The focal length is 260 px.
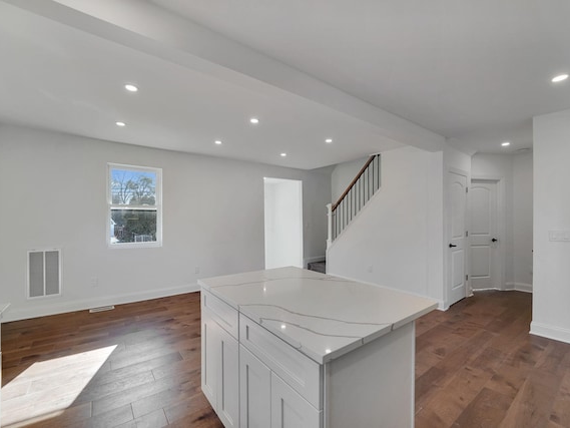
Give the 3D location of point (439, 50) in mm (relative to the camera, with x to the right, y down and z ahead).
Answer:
(1029, -1087, 1721)

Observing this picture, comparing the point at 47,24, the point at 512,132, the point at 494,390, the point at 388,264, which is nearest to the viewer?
the point at 47,24

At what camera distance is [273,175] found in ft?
18.9

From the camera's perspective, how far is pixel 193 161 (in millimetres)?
4743

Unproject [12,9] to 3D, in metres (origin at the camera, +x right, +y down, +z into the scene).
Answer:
(-1.47, -1.10, 1.45)

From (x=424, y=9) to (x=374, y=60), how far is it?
48cm

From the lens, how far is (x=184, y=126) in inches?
129

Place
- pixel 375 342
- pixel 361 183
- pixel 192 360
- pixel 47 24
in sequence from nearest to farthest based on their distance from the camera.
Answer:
pixel 375 342 < pixel 47 24 < pixel 192 360 < pixel 361 183

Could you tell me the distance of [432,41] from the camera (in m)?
1.63

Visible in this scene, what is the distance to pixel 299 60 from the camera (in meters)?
1.87

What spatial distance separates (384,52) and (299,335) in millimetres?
1834

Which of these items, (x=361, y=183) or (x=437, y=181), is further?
(x=361, y=183)

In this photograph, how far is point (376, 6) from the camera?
4.51ft

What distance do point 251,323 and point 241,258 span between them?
158 inches

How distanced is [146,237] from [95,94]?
249 cm

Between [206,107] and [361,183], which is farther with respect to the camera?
[361,183]

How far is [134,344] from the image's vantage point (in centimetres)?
280

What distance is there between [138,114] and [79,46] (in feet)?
3.92

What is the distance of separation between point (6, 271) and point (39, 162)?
1.43 metres

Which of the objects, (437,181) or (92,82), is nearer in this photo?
(92,82)

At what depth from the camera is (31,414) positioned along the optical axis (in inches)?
72.5

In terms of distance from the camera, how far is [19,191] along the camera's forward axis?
3.47 m

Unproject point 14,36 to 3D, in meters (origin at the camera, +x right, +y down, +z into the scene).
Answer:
(-1.67, -1.10, 1.67)
